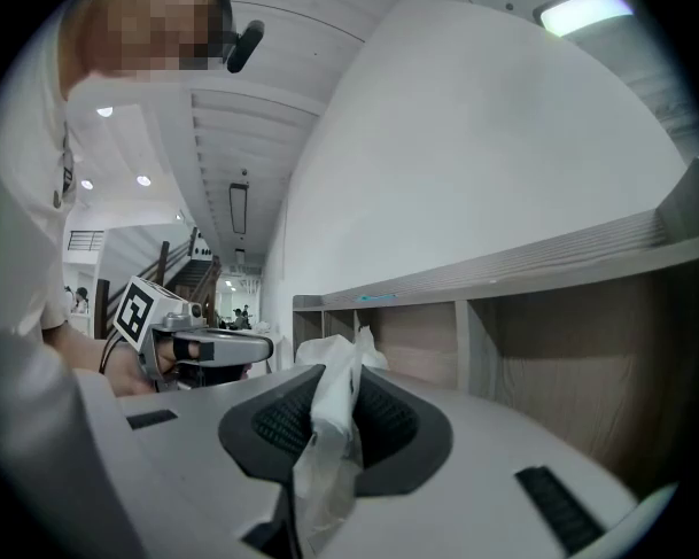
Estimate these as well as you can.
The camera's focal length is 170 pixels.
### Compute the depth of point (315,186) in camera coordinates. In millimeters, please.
Approximately 985 mm

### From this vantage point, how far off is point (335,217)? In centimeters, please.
Approximately 69.6 cm

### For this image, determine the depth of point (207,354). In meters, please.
Approximately 0.140 m

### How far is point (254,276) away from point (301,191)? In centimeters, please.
Approximately 392.7 cm

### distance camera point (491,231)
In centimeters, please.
Approximately 21.8 cm

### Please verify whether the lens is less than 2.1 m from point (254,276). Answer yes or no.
No

